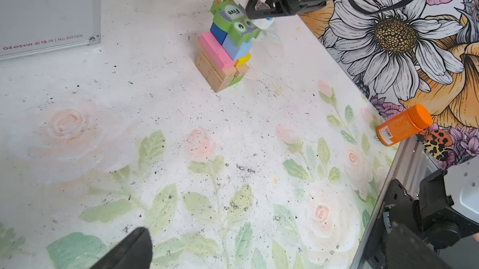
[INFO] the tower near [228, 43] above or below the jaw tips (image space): above
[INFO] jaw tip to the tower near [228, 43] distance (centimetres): 31
